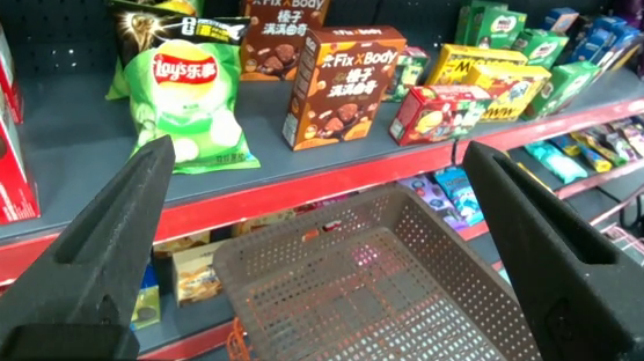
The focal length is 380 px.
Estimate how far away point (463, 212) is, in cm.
117.8
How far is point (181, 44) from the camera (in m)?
0.46
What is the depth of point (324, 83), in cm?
48.8
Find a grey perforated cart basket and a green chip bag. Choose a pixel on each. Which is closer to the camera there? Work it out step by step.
Grey perforated cart basket: pixel (372, 290), depth: about 59.2 cm
Green chip bag: pixel (178, 50), depth: about 46.1 cm
Depths: 46.1 < 59.2
Closer to the camera: green chip bag
